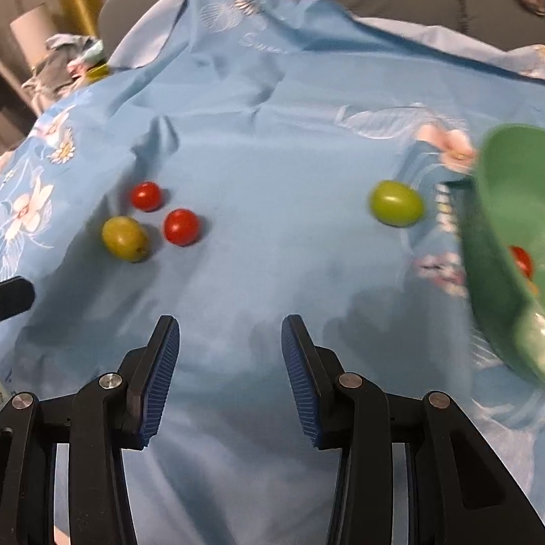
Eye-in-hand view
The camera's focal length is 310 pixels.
If you reflected this image in a mirror held along its side edge, would the reflection show the red tomato at pixel (183, 227) to the right or left of the green fruit at pixel (396, 204)?

right

If I nudge the green fruit at pixel (396, 204) closer to the red tomato at pixel (183, 227), which way does it travel in the photo, left or right?

left

